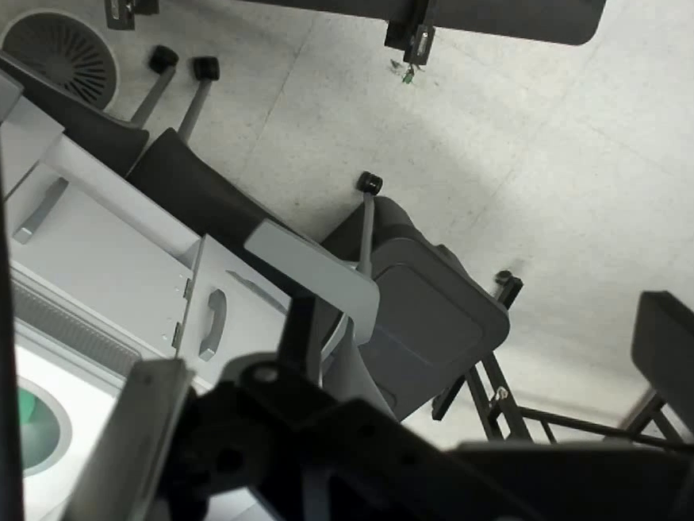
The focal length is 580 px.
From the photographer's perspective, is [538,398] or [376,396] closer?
[376,396]

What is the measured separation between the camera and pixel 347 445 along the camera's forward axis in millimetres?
88

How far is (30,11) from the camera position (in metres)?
1.16

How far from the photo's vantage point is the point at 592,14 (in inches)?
21.41

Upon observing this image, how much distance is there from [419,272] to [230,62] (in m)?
0.61

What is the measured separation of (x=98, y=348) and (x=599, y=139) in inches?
51.89

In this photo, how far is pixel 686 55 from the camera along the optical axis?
4.517 feet

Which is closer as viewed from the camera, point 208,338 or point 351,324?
point 208,338

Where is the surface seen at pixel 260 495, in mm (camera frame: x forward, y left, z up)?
(115, 17, -46)

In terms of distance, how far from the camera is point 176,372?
0.11 meters

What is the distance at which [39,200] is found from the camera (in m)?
0.67

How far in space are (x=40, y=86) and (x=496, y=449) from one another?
885 millimetres

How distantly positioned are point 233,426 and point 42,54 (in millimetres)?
1312

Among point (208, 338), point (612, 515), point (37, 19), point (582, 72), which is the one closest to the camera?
point (612, 515)

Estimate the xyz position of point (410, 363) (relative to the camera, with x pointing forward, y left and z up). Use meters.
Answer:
(1.403, -0.154, -0.248)

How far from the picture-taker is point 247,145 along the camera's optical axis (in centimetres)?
139.0

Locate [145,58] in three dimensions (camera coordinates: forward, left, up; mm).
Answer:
(1259, 428, 431)

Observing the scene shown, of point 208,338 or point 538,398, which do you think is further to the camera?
point 538,398

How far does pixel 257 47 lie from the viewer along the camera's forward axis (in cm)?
126.5

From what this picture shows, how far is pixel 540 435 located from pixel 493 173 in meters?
1.01

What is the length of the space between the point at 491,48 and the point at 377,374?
0.81m

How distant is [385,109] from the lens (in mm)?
1370

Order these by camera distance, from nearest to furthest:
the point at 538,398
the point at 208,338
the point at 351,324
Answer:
the point at 208,338 < the point at 351,324 < the point at 538,398
